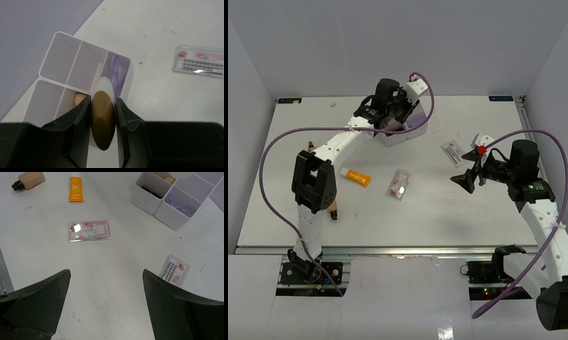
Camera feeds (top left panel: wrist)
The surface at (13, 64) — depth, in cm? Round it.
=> Around 33 centimetres
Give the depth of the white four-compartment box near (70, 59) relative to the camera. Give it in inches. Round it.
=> Around 12 inches
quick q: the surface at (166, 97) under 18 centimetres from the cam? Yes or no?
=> No
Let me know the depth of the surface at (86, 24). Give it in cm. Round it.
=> Around 41 centimetres
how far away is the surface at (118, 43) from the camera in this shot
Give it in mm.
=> Around 371 millimetres
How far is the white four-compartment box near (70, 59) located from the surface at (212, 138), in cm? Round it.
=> Around 31 centimetres
